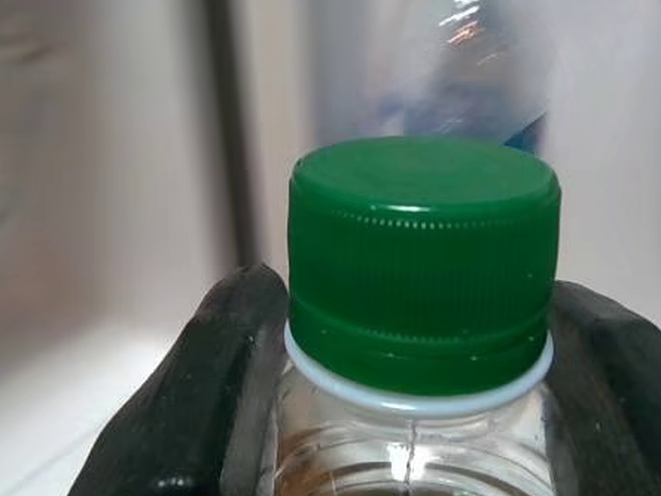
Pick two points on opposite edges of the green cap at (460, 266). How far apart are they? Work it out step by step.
Real size ≈ 3.0 cm
Endpoints: (291, 266), (554, 266)
Apparent size = 554 - 291 = 263 px
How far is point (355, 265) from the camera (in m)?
0.063
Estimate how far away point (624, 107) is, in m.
0.228
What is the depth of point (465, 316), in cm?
6.2
